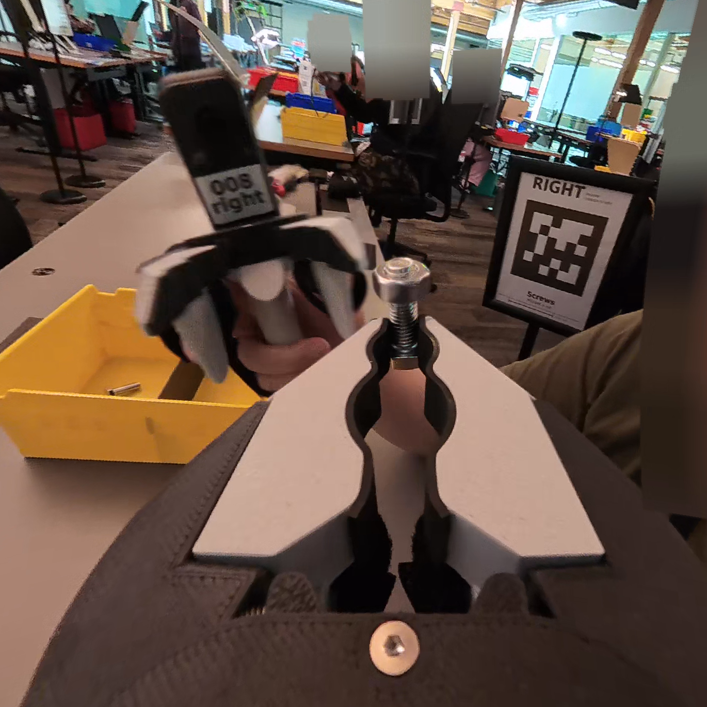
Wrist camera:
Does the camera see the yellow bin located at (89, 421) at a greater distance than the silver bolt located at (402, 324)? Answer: yes
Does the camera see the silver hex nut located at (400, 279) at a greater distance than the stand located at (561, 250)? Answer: no
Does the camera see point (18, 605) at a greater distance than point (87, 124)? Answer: no
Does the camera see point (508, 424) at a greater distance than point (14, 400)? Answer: no
